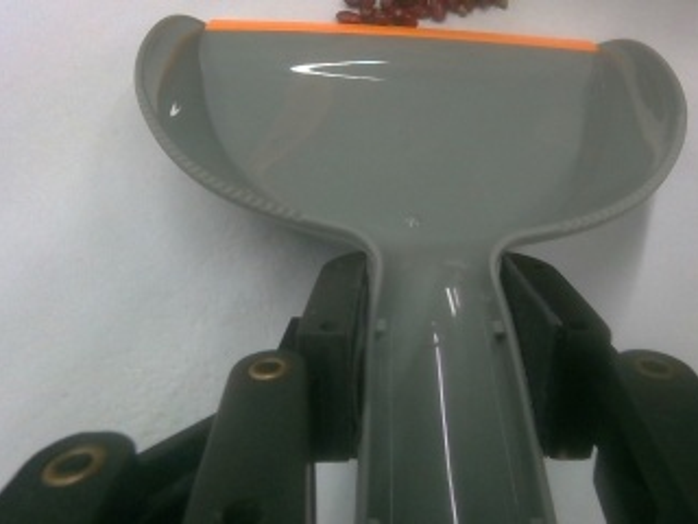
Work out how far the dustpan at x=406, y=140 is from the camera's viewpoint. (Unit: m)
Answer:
approx. 0.178 meters
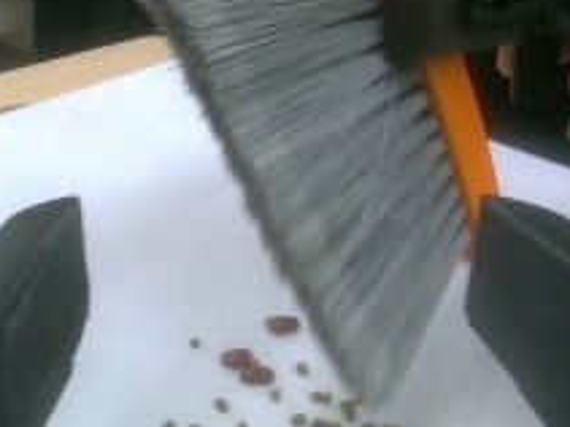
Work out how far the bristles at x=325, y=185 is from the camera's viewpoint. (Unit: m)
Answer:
approx. 0.143 meters
